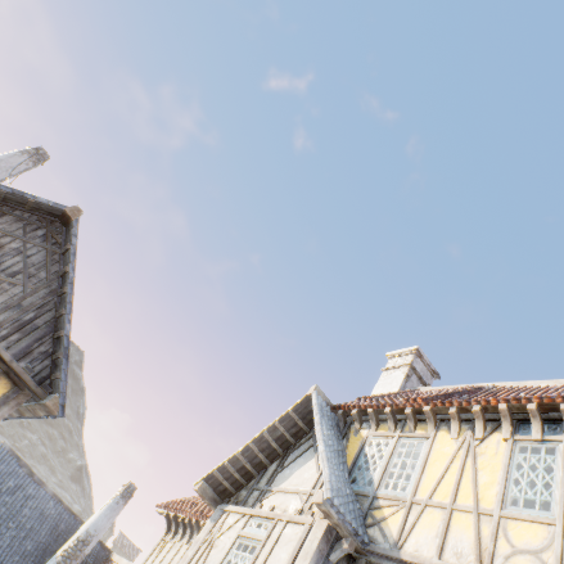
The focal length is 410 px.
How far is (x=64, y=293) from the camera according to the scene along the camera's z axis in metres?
9.76

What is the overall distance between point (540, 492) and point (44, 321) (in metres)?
10.3

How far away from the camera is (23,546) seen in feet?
60.2

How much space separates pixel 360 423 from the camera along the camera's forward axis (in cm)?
1009

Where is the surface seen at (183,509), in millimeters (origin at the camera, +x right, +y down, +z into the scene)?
(-2973, 6970, 13217)

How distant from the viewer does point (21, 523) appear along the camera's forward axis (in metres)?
18.7

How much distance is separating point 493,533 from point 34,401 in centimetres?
965

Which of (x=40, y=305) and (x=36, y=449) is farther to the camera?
(x=36, y=449)

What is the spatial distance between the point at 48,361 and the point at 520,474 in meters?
9.71

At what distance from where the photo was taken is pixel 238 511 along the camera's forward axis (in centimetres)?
965

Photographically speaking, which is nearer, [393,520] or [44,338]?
[393,520]

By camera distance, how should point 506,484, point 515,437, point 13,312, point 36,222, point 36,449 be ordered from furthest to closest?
point 36,449 → point 36,222 → point 13,312 → point 515,437 → point 506,484

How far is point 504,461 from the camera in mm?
6970

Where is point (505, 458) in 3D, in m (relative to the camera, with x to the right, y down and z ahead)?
(3.89, 3.03, 7.02)

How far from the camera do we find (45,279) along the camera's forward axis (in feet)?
32.8

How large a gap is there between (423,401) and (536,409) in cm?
234

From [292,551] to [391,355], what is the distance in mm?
8944

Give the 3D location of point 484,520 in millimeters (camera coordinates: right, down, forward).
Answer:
(3197, 3719, 6413)

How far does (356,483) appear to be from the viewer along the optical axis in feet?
28.5

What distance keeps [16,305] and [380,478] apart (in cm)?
865

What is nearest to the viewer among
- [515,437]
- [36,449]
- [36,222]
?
[515,437]

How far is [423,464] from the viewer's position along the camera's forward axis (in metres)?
7.98
